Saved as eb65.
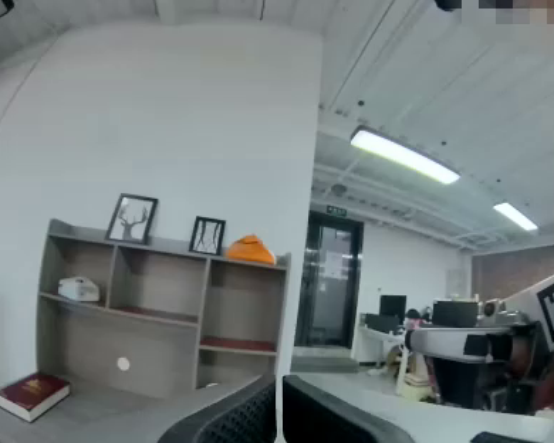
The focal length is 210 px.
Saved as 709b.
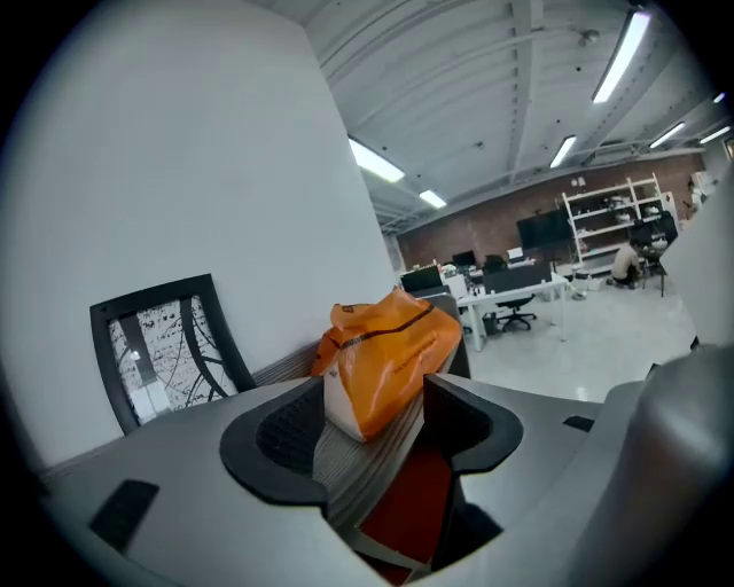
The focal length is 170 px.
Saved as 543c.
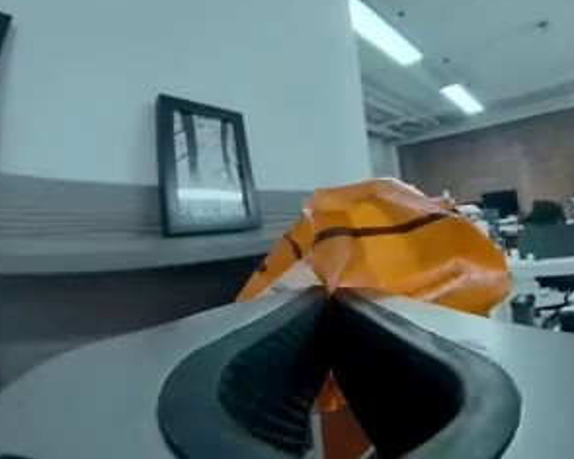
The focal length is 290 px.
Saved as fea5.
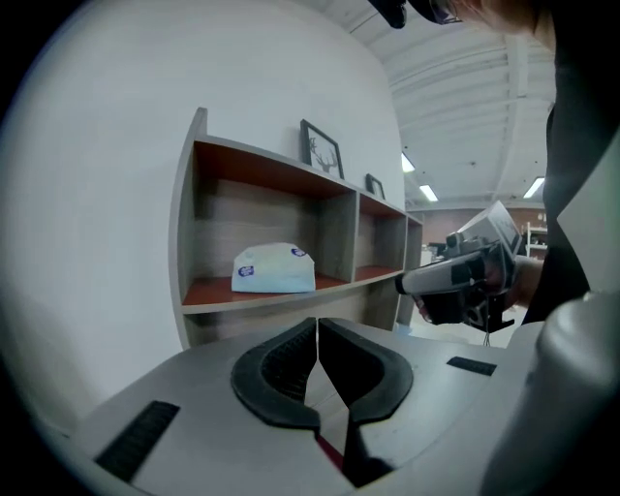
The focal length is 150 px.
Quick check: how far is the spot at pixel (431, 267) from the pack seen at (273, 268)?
Approx. 20.3 cm.
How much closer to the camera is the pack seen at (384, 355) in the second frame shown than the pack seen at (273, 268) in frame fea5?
9.4 cm.
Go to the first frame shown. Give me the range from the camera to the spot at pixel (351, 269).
Approx. 359.4 cm.
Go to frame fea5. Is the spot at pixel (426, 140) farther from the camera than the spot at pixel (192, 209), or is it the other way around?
The spot at pixel (426, 140).
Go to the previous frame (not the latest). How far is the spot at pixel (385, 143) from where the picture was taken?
Approx. 461.4 cm.
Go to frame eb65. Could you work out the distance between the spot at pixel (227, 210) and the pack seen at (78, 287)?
Approx. 60.0 cm.
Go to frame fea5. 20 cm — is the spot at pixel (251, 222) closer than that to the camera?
No.
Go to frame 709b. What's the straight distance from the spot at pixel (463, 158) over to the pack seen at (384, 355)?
Approx. 341.5 cm.
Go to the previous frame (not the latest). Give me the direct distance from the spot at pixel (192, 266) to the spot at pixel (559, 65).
Approx. 447.6 cm.
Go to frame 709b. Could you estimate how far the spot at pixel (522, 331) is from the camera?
Approx. 202.9 cm.
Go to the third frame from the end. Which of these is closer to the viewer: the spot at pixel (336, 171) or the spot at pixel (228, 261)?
The spot at pixel (228, 261).
